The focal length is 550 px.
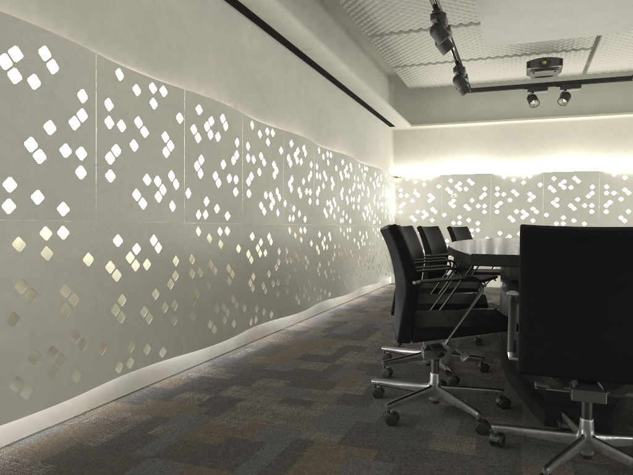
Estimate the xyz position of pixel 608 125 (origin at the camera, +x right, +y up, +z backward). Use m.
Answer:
(3.41, 1.30, -6.39)

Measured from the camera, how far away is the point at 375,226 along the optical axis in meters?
6.30

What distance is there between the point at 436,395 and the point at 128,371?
4.28 feet

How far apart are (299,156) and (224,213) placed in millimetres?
1124

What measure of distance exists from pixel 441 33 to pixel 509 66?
9.75 feet

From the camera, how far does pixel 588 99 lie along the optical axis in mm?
6463

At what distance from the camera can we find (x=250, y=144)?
3352mm

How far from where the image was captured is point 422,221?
276 inches

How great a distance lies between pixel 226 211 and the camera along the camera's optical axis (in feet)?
10.2

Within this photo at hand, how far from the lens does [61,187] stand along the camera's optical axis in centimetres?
199

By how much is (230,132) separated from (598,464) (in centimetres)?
233

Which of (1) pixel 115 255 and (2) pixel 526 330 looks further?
(1) pixel 115 255

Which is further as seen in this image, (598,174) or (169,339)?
(598,174)

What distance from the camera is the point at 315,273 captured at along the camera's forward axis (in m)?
4.43

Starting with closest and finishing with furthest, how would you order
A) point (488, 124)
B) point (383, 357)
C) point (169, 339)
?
point (169, 339) → point (383, 357) → point (488, 124)

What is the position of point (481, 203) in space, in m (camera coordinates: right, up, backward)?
(2.04, 0.42, -6.77)

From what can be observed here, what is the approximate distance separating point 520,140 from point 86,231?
5.86 metres

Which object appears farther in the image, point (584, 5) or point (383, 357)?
point (584, 5)

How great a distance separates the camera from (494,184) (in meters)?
6.72

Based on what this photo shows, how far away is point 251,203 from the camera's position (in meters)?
3.34

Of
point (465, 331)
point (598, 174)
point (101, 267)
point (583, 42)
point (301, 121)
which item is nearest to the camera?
point (465, 331)

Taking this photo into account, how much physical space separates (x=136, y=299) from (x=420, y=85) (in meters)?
5.28

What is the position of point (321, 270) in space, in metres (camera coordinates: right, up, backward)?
(0.04, -0.27, -4.55)
